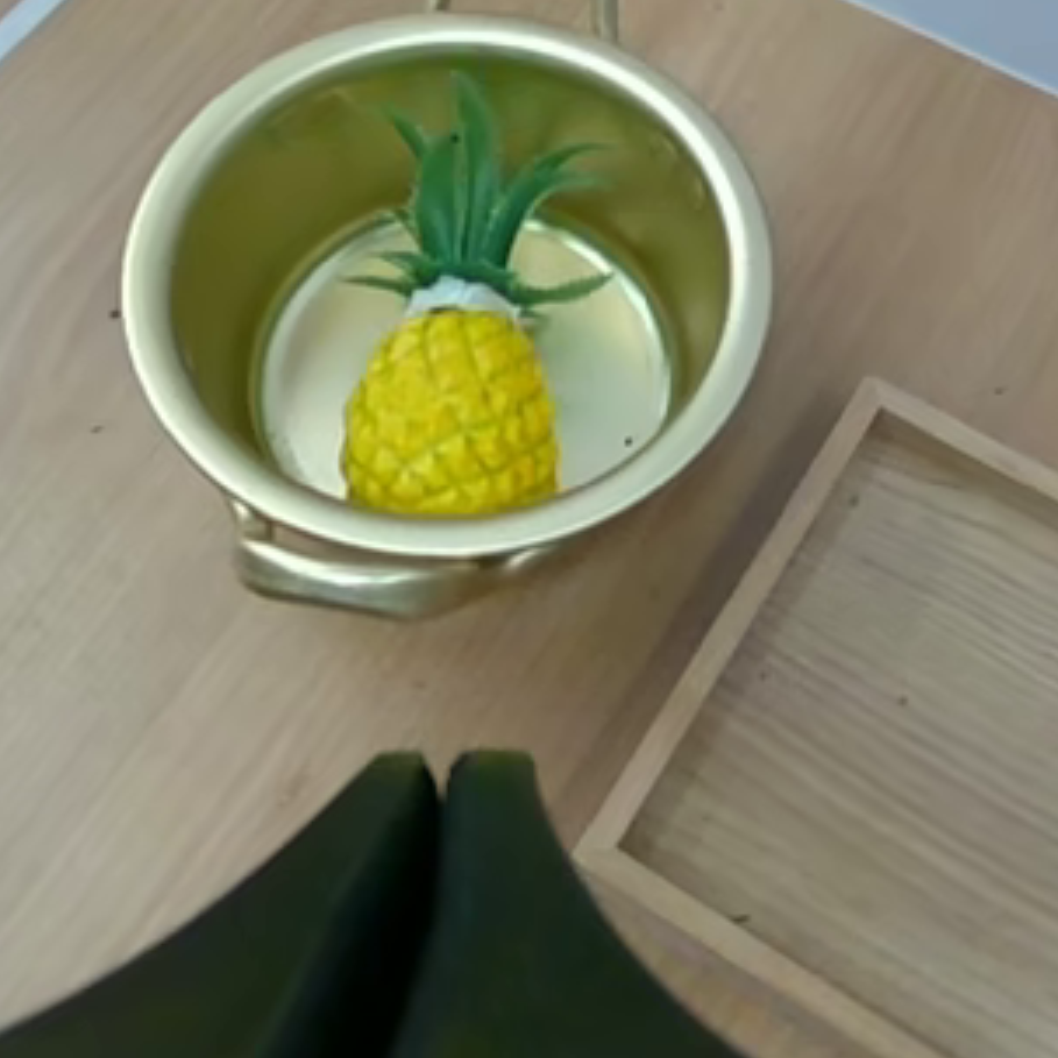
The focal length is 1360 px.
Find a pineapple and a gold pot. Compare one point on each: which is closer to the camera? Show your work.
Pineapple: pixel (455, 420), depth ≈ 34.0 cm
Gold pot: pixel (267, 204), depth ≈ 38.8 cm
Compare the depths: 34.0 < 38.8
Closer: pineapple
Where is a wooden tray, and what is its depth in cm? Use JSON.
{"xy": [1052, 811], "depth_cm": 35.1}
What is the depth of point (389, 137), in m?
0.40
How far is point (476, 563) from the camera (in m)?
0.32
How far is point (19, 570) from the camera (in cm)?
38.1
